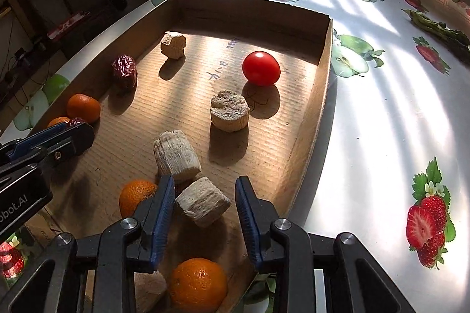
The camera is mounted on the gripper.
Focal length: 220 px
Q1. For a loop over y counting up from 0 in top-left-origin pixel coordinates, which is reached first, the red tomato located at [261, 69] or the beige chunk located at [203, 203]? Format: JSON
A1. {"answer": "the red tomato"}

Q2. If the camera may only move in a straight line, which of the beige chunk or the red tomato located at [261, 69] is the shorter trip to bump? Format: JSON
A2. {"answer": "the beige chunk"}

Q3. A scanner reads this picture one horizontal line at a time, beginning with the top line. Which of the beige chunk or the red tomato located at [261, 69] does it reach first? Format: JSON
A3. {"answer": "the red tomato"}

